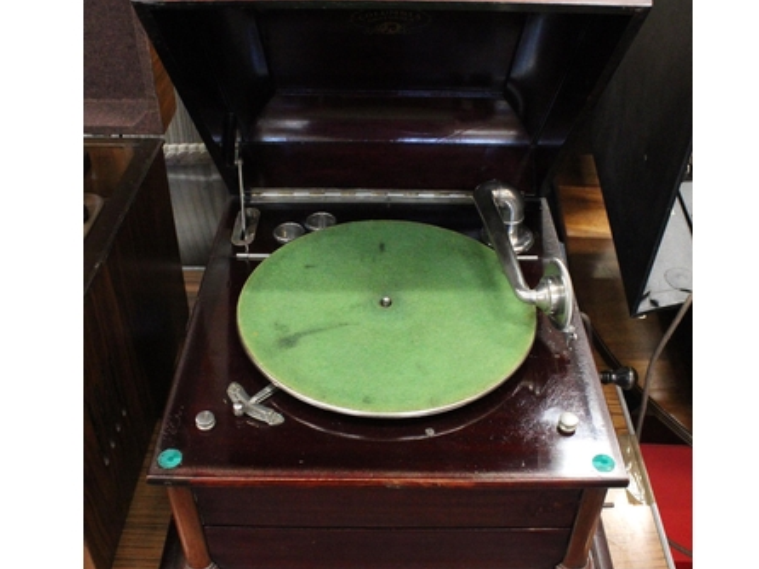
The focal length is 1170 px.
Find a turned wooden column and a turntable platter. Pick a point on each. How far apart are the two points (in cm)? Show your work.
Turned wooden column: at (193, 539), depth ≈ 96.5 cm
Turntable platter: at (383, 319), depth ≈ 101.6 cm
Offset across the image ≈ 23.8 cm
Depth offset = 101.6 - 96.5 = 5.1 cm
Straight-line distance = √(offset across the image² + depth offset²) = √(23.8² + 5.1²) = 24.3 cm
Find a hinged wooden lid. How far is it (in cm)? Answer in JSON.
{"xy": [387, 26], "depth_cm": 106.3}
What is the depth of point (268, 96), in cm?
114.9
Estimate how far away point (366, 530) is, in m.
0.96
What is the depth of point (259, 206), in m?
1.18
